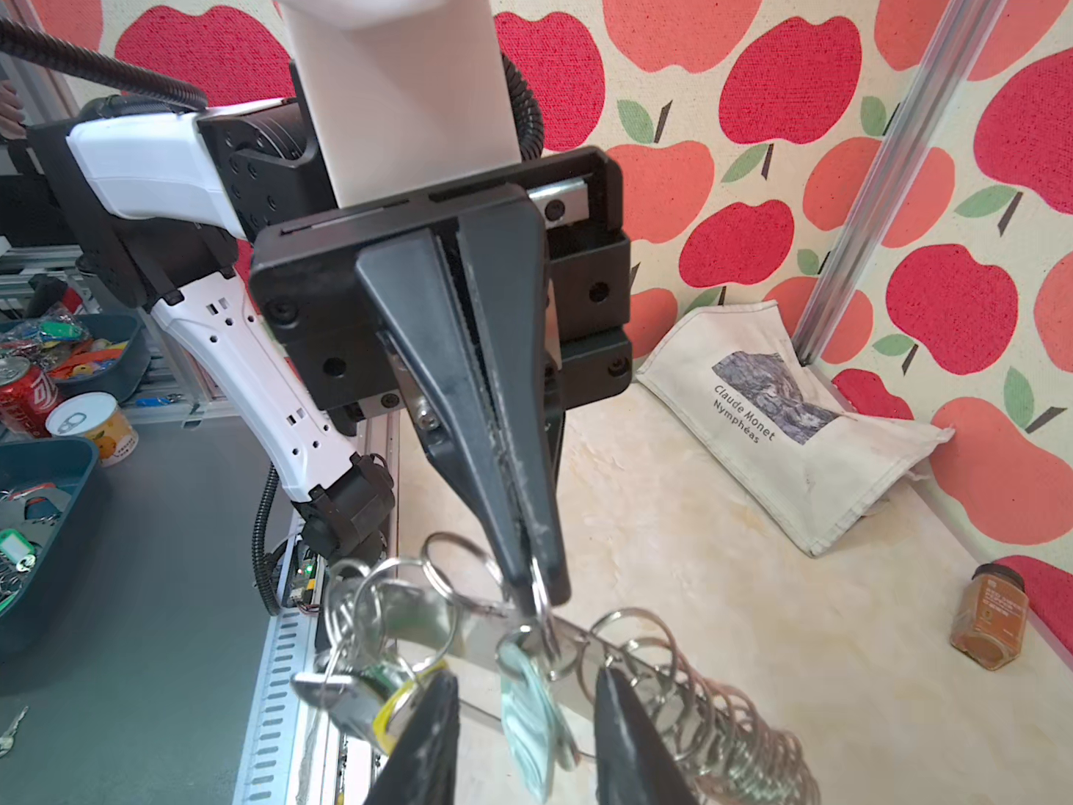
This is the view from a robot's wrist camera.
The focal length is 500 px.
If the robot picked up the brown jar located at (990,624), which horizontal direction would it need to carry it to reach the cloth bag located at (814,459)?
A: left
B: right
A: left
In the image, should the cloth bag located at (814,459) move up or down to reach the brown jar located at (990,624)?
A: up
B: down
B: down
